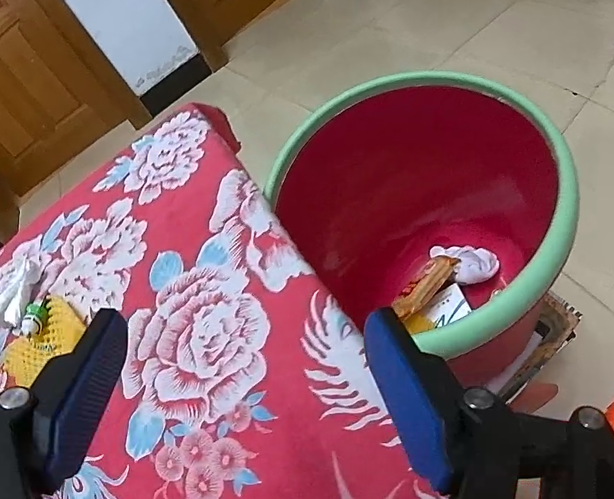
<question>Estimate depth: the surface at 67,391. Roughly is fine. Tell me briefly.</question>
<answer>3 in.</answer>
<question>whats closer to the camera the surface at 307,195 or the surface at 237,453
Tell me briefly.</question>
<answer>That's the surface at 237,453.</answer>
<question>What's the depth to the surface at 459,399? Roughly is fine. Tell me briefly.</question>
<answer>Looks like 3 in.</answer>
